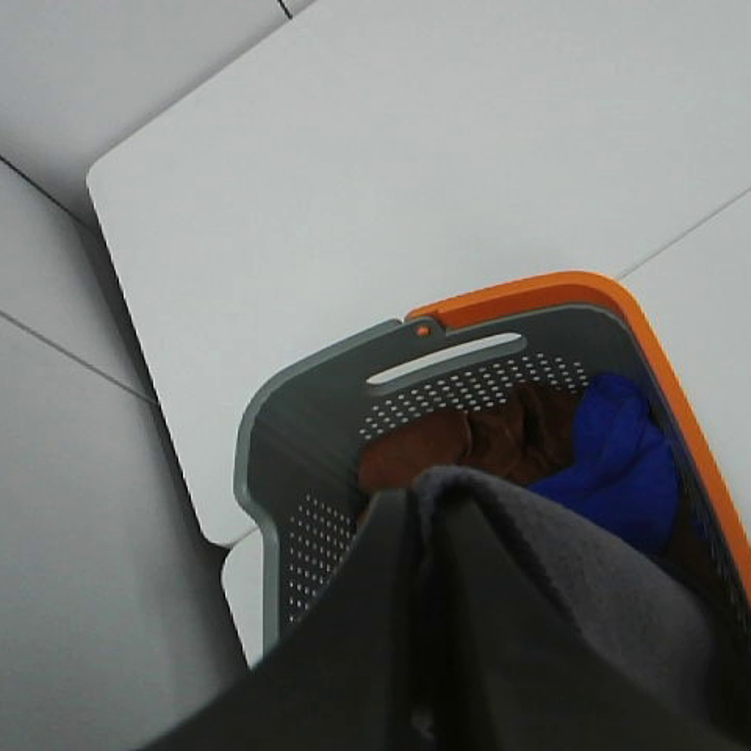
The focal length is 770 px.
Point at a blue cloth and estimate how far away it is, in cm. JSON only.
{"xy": [620, 484], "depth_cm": 50.7}
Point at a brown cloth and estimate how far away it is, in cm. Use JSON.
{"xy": [517, 438], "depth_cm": 55.8}
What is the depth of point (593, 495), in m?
0.52
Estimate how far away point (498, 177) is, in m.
0.76
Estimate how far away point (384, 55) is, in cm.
90.9
